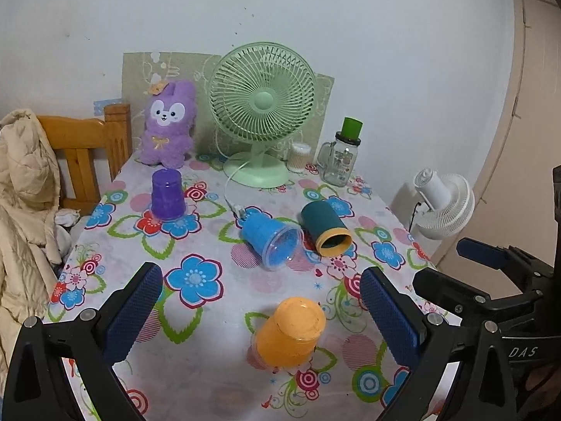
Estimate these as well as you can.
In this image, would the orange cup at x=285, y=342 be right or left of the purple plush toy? Right
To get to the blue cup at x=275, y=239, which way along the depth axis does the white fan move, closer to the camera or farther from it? Closer
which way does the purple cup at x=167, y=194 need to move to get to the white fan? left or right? Right
